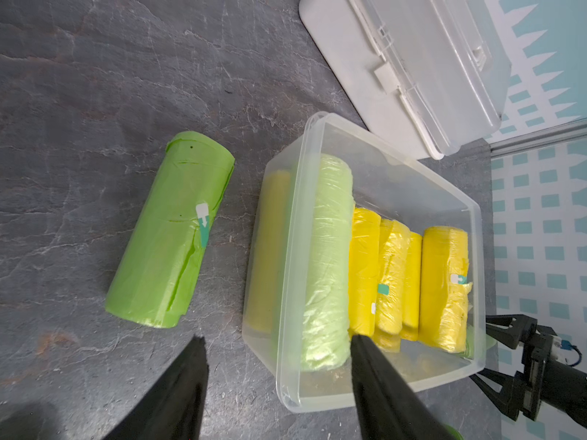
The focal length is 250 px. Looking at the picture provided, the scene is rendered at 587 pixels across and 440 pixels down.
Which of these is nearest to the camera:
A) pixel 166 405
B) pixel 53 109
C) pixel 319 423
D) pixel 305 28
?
pixel 166 405

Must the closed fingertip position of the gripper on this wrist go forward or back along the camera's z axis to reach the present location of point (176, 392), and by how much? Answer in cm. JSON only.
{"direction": "back", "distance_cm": 3.0}

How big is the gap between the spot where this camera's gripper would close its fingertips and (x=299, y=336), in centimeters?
5.9

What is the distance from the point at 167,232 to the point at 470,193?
0.653 meters

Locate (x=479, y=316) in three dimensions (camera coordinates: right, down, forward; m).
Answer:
(0.224, 0.110, 0.320)

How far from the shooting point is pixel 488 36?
1.012 feet

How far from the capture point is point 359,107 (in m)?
0.348

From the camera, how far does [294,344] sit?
0.151 m

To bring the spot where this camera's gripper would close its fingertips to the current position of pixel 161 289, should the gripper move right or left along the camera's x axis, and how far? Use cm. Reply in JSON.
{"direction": "left", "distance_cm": 7.5}

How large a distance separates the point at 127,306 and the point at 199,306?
0.234 feet

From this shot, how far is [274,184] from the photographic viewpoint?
0.729 ft

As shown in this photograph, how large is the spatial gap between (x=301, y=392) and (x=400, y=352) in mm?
180

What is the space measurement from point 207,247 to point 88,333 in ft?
0.320

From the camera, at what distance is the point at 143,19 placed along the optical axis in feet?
0.636

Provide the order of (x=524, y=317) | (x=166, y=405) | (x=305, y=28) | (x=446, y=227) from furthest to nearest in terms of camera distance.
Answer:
1. (x=524, y=317)
2. (x=446, y=227)
3. (x=305, y=28)
4. (x=166, y=405)

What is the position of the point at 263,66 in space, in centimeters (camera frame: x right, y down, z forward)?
(-3.4, -15.8, 26.5)

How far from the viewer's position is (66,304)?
6.05 inches

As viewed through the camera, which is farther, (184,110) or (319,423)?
(319,423)

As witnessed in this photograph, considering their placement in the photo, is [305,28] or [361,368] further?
[305,28]

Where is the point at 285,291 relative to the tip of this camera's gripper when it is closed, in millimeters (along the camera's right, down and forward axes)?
(1, -6, 59)

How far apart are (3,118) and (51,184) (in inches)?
1.76

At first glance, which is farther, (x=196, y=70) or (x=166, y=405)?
(x=196, y=70)

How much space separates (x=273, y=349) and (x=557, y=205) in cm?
80.5

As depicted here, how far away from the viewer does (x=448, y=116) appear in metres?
0.301

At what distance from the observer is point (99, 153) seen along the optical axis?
17.0 cm

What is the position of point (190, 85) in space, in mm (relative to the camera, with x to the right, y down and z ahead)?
(-94, -115, 215)

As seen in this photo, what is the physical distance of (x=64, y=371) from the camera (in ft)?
0.495
